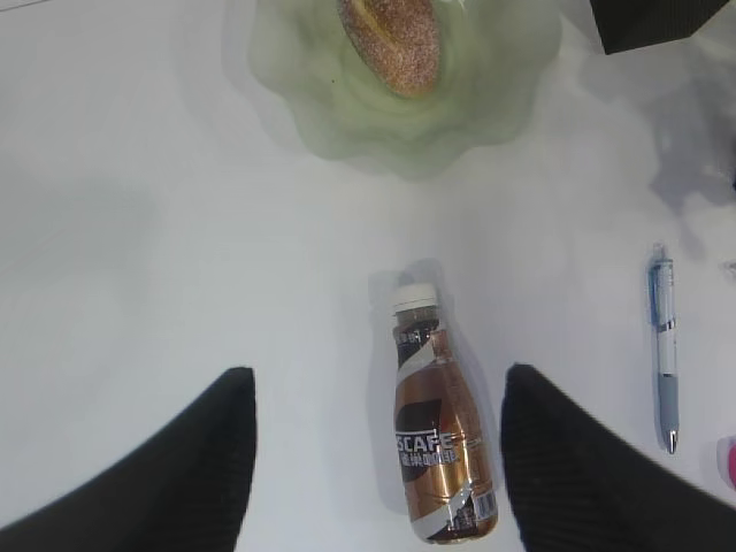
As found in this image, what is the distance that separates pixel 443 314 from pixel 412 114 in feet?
0.521

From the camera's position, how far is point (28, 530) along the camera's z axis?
64 millimetres

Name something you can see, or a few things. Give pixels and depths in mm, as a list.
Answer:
- coffee [444, 459]: 356 mm

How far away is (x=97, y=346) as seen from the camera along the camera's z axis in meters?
0.423

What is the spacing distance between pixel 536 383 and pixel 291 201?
1.139ft

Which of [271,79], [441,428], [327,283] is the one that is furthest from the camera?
[327,283]

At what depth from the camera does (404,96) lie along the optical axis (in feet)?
1.399

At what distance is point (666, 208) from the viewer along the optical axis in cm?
43.6

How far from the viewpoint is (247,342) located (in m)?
0.423

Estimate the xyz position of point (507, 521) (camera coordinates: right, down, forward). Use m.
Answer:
(0.099, 0.188, 0.406)

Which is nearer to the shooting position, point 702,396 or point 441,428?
point 441,428

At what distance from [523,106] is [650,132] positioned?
10.1 cm

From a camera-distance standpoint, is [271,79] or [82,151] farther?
[82,151]

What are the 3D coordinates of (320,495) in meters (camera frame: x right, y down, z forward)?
(-0.034, 0.171, 0.408)

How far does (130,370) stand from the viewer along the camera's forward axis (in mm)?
420

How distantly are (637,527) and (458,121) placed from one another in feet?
1.320

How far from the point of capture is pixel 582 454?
8.4 cm

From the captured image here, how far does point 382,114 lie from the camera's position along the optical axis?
0.447 meters
